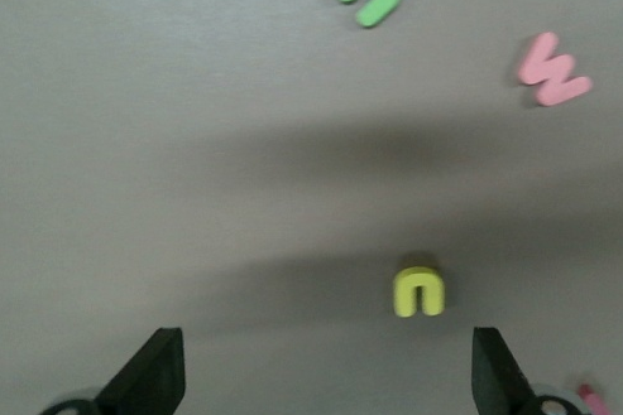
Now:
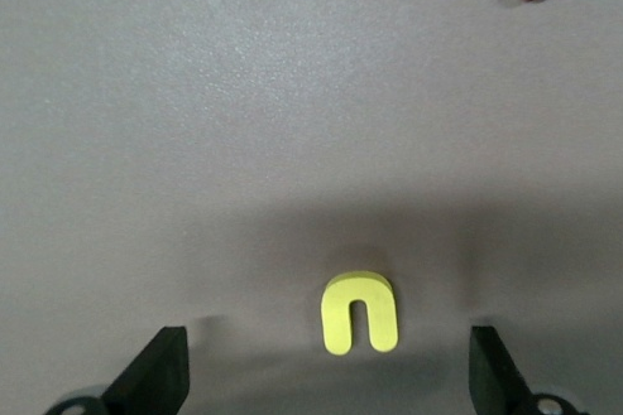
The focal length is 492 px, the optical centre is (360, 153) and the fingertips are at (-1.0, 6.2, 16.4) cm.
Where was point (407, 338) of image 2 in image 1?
[447, 307]
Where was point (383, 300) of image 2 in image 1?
[436, 286]
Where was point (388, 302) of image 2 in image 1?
[439, 287]
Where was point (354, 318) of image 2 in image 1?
[418, 295]
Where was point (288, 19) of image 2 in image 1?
[382, 104]
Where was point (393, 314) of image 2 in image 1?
[442, 294]
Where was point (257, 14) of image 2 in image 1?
[357, 98]
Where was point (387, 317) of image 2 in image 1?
[438, 296]
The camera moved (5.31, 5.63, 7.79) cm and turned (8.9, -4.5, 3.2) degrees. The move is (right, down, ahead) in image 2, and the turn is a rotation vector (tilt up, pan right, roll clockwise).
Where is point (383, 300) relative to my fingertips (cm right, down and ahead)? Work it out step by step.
In image 1: (436, 286)
Lens distortion: small
With the camera's turn undone = (436, 286) rotated by (-8.9, 4.5, -3.2) degrees = (492, 369)
Shift in x = 492 - 383 = 109 px
Pixels from centre = 492 - 360 = 132 px
Depth = (focal length × move right - pixels from centre × move ahead) / shift = (492 × 5.31 - 132 × 7.79) / 109 = (2612.52 - 1028.28) / 109 = 1584.24 / 109 = 14.5 cm
Right of the camera = (x - centre x) × depth / focal length = (383 - 360) × 14.5 / 492 = 0.7 cm
Down from the camera = (y - centre y) × depth / focal length = (300 - 153) × 14.5 / 492 = 4.3 cm
Offset = (right, down, depth) - fingertips = (0.7, 4.3, 14.5) - (-1.0, 6.2, 16.4) = (1.7, -1.9, -1.9) cm
If I closed now, would that point be between the fingertips? no
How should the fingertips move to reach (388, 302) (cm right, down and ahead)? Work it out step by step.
In image 1: (439, 287)
Lens distortion: small
With the camera's turn undone = (439, 287) rotated by (-8.9, 4.5, -3.2) degrees = (495, 370)
Shift in x = 495 - 388 = 107 px
Pixels from centre = 495 - 360 = 135 px
Depth = (focal length × move right - pixels from centre × move ahead) / shift = (492 × 5.31 - 135 × 7.79) / 107 = (2612.52 - 1051.65) / 107 = 1560.87 / 107 = 14.6 cm
Right of the camera = (x - centre x) × depth / focal length = (388 - 360) × 14.6 / 492 = 0.8 cm
Down from the camera = (y - centre y) × depth / focal length = (302 - 153) × 14.6 / 492 = 4.4 cm
Offset = (right, down, depth) - fingertips = (0.8, 4.4, 14.6) - (-1.0, 6.2, 16.4) = (1.8, -1.8, -1.8) cm
If I closed now, would that point be between the fingertips? no
